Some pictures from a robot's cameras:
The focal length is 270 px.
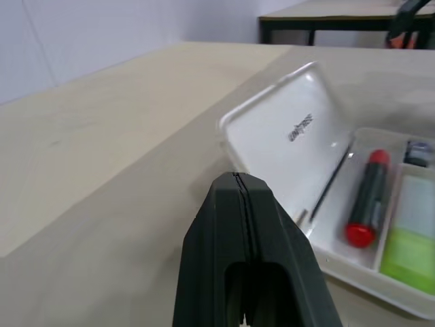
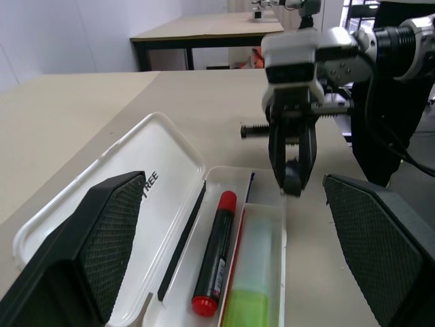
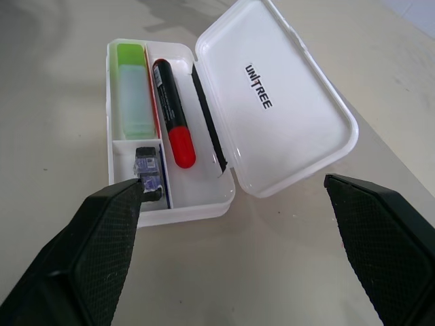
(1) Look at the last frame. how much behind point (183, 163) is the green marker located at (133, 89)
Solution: approximately 1.4 inches
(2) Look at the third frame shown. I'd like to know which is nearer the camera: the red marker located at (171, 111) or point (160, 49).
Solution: the red marker located at (171, 111)
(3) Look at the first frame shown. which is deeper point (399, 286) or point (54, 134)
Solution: point (54, 134)
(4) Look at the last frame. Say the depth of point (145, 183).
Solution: approximately 7.3 inches
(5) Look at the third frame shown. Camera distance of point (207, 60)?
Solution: approximately 10.8 inches
